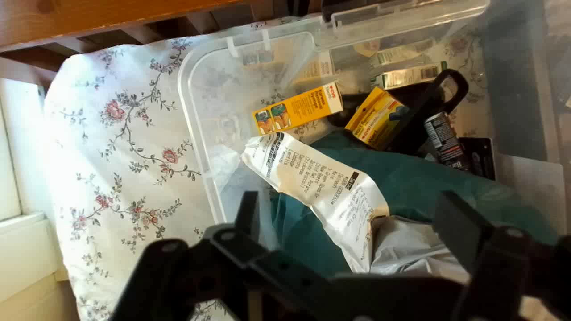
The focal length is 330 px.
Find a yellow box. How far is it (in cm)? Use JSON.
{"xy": [314, 104], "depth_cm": 47.6}
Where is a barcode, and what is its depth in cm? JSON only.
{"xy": [433, 135], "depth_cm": 47.9}
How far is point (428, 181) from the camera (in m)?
0.31
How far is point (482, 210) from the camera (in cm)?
29.1
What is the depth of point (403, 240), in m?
0.28
